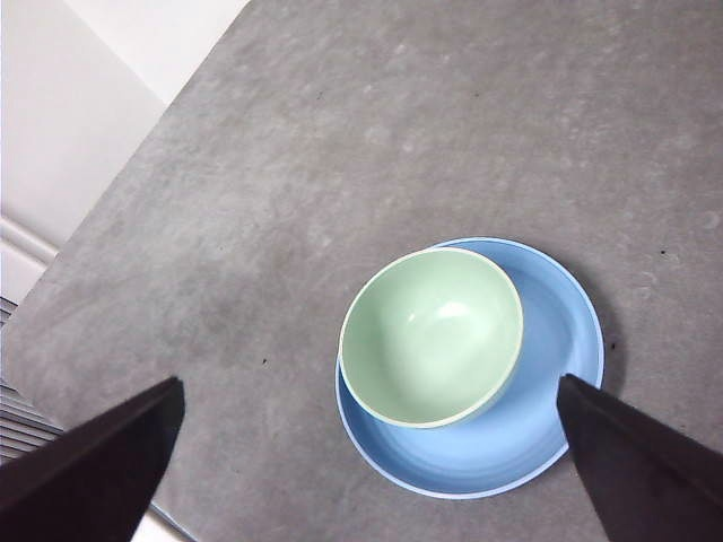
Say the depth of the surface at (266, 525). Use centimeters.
About 39.8 cm

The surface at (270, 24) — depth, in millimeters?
About 872 mm

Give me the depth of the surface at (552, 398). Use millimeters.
About 351 mm

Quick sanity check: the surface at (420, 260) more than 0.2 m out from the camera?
Yes

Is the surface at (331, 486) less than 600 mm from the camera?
Yes

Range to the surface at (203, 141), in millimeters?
About 763 mm

